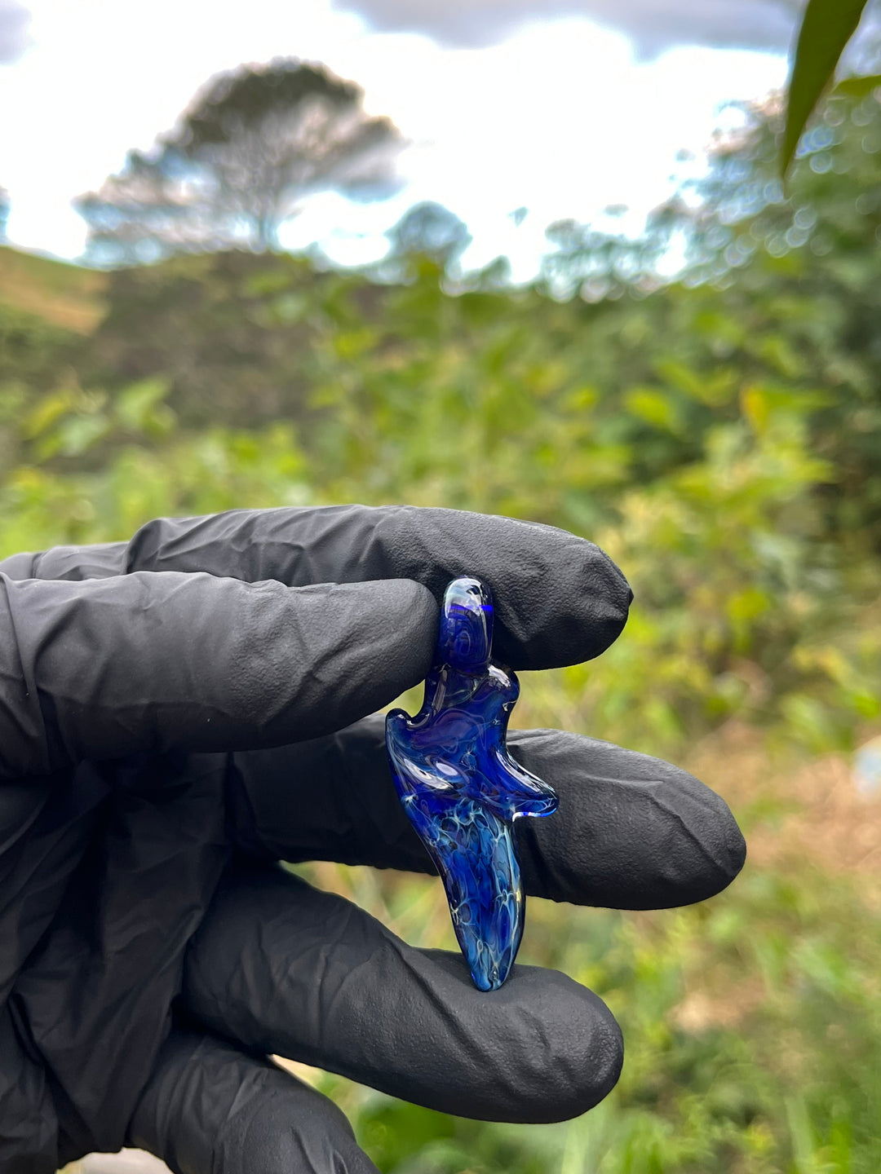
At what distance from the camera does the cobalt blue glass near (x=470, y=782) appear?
About 12.3 centimetres.
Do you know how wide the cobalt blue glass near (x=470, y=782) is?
About 1.8 centimetres.
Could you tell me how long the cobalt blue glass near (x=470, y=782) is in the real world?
About 5.0 centimetres.
